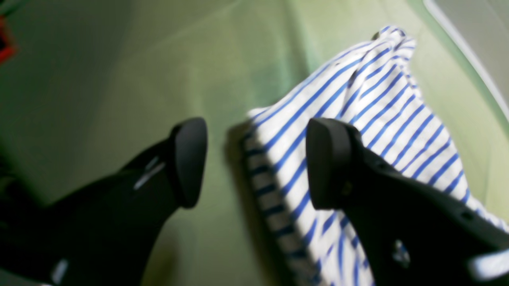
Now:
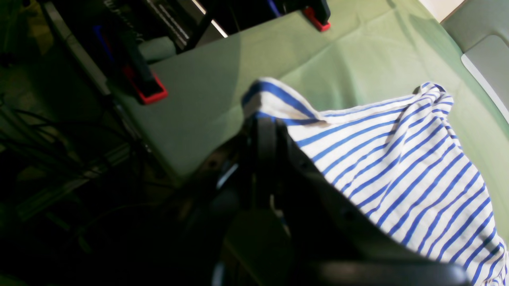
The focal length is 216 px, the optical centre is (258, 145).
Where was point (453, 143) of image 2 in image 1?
[413, 95]
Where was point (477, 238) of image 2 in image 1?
hidden
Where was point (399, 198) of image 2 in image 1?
hidden
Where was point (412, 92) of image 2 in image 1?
[371, 38]
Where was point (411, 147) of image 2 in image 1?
[367, 103]
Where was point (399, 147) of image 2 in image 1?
[354, 104]
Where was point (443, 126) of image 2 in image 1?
[402, 75]
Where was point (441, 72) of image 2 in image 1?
[403, 14]
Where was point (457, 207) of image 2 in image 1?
[417, 167]
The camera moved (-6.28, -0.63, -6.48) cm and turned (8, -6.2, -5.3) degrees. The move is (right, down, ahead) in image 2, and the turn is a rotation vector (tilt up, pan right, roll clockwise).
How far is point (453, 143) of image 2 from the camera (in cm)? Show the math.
Same point in image 1: (413, 95)
Lens distortion: small
Corrected for the turn = (413, 95) rotated by (-8, 6.2, 5.3) degrees = (451, 139)
Shift in y = 139 - 143 = -4 px, too small to triangulate
Estimated depth ≈ 36.1 cm
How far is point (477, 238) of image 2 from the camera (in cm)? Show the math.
Same point in image 1: hidden, so can't triangulate
Estimated depth ≈ 30.0 cm
